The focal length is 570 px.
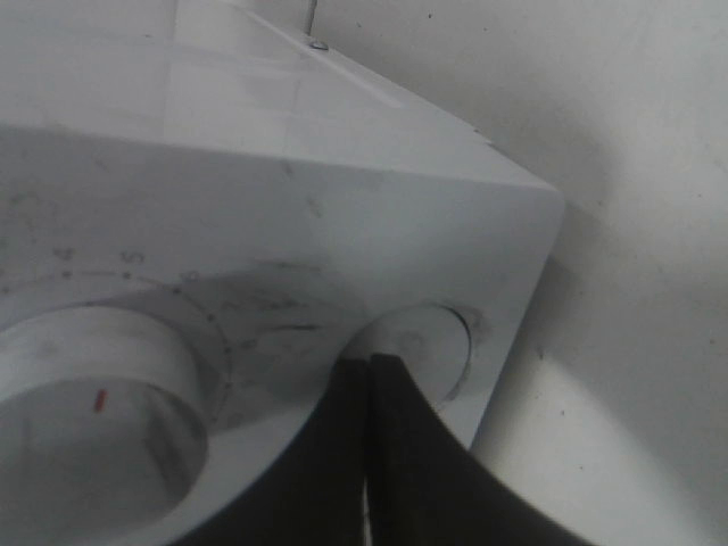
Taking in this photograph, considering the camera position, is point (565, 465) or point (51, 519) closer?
point (51, 519)

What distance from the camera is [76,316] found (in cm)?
8.8

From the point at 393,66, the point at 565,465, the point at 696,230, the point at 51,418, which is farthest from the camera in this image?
the point at 393,66

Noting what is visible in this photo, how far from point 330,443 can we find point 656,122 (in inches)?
3.89

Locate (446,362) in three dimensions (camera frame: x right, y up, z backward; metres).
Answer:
(0.019, -0.025, -0.130)

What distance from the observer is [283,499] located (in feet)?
0.23

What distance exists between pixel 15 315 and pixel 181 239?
0.088 feet

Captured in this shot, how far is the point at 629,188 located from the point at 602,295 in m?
0.03

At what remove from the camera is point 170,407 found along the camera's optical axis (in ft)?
0.29

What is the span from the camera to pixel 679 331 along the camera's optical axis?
0.12 meters

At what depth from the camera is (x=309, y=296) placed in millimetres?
108

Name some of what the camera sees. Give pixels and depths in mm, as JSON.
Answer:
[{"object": "dial", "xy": [104, 398], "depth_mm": 82}, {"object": "round button", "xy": [438, 334], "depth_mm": 125}]

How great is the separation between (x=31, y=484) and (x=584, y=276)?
12.1 centimetres

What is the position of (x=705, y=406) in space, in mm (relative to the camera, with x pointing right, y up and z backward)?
(67, -30, -112)

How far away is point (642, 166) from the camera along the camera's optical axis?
0.13 metres

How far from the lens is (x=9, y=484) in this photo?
0.08 metres

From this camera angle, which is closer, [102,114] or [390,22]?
[102,114]

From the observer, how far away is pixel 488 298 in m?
0.13
